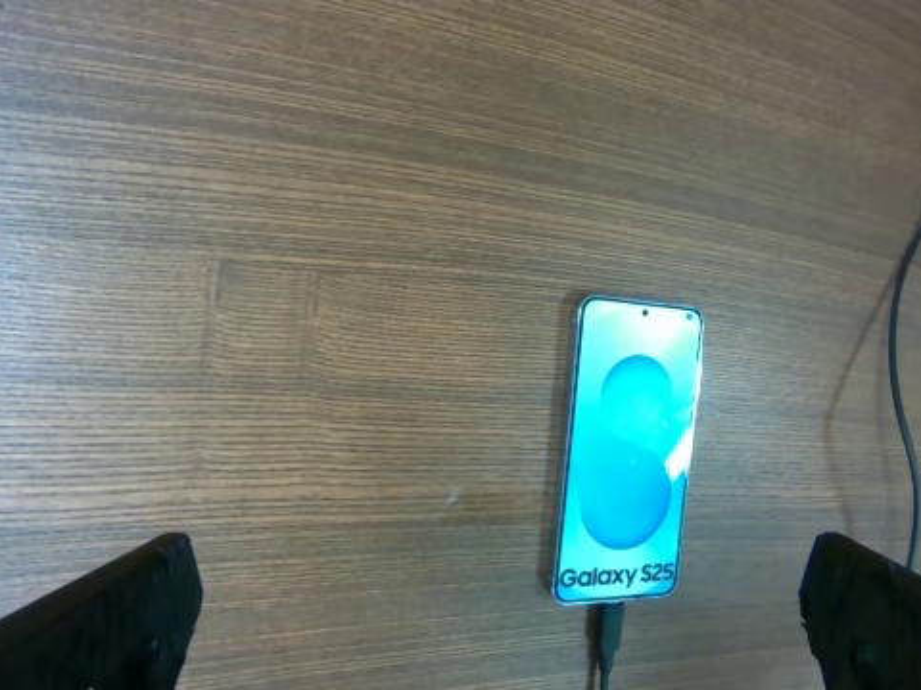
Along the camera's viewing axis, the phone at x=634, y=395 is 0.301 meters out.
